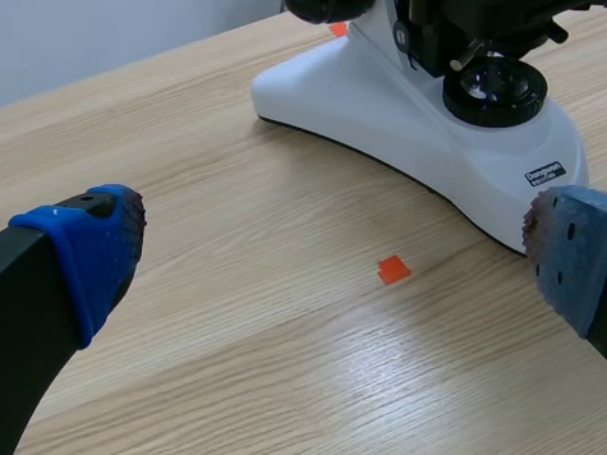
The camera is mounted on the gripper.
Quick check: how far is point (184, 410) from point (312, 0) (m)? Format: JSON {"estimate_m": 0.284}
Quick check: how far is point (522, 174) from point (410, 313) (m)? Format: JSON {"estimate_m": 0.111}
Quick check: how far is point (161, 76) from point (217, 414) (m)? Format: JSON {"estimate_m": 0.385}
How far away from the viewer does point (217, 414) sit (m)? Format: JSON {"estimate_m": 0.298}
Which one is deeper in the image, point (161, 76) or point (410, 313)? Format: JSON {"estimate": "point (161, 76)"}
